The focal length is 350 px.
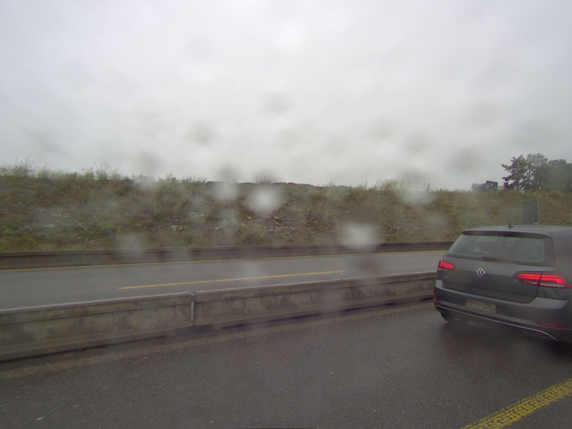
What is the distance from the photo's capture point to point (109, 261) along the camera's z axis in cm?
1076

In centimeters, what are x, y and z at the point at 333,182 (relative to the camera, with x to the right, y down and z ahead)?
(415, -267, 3084)

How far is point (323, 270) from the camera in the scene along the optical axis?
10.1 meters

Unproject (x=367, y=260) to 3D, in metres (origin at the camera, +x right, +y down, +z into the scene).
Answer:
(2.94, 1.57, 12.70)

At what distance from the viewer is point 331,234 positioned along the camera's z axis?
2344 cm

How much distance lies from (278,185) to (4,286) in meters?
22.4

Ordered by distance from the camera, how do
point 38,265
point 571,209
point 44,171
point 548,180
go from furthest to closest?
point 548,180
point 571,209
point 44,171
point 38,265

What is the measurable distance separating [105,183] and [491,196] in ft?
142

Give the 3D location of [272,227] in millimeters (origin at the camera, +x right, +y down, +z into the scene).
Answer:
(-896, 780, 22529)

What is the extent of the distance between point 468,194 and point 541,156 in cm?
5389

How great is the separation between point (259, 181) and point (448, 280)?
78.9ft

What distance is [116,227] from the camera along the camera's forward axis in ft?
54.6

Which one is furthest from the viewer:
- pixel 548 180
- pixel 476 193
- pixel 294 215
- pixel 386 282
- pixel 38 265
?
pixel 548 180

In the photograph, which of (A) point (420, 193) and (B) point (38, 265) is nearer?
(B) point (38, 265)

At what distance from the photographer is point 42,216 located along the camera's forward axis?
55.3ft

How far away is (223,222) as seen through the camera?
68.9 feet

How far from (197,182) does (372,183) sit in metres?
19.2

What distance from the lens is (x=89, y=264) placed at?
1015 cm

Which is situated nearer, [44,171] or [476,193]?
[44,171]

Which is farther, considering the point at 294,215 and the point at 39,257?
the point at 294,215

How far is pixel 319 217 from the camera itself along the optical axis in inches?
993

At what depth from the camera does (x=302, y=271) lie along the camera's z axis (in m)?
9.64

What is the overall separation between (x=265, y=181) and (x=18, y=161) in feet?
50.7
